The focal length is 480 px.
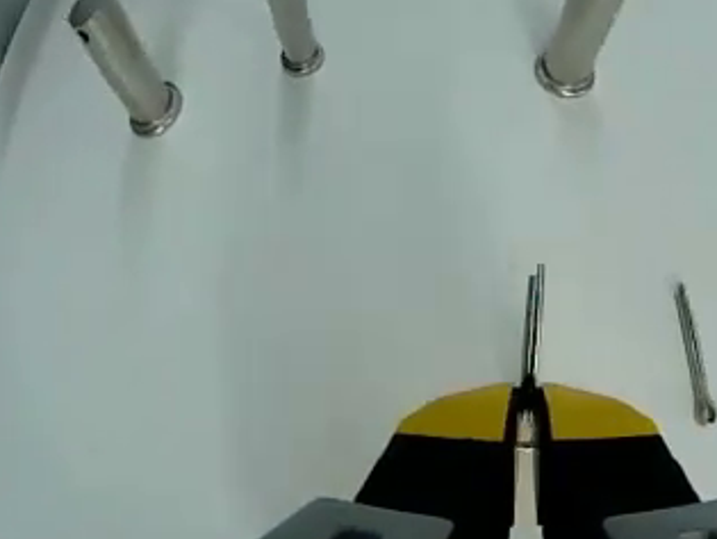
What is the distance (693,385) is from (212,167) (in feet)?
0.627

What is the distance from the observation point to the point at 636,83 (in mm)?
167

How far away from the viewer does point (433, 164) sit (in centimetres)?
16.7

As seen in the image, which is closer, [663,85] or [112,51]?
[112,51]

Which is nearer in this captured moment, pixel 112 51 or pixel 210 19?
pixel 112 51

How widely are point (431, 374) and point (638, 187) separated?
0.102m

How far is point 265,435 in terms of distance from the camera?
14.9 cm

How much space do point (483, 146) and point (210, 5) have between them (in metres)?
0.153

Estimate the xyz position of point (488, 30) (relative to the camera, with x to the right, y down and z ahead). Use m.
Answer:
(0.052, -0.102, 0.182)

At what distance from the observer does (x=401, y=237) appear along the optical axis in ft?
0.530

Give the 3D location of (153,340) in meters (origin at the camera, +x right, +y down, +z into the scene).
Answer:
(-0.075, 0.028, 0.163)

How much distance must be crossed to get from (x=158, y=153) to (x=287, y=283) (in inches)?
3.15

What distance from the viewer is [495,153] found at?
0.166 meters

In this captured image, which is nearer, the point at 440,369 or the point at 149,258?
the point at 440,369

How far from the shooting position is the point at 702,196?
15.0cm

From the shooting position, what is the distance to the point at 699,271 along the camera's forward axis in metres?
0.143

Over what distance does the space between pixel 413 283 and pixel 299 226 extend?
0.044m

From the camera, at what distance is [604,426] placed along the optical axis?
8.3 cm

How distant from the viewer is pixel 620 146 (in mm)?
160

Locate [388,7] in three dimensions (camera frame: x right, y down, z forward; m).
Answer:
(0.008, -0.114, 0.191)

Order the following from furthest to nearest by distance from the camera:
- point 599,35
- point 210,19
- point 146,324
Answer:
point 210,19 > point 146,324 > point 599,35

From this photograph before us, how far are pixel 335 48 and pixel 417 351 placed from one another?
126 mm

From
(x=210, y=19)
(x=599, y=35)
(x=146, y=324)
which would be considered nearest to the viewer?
(x=599, y=35)
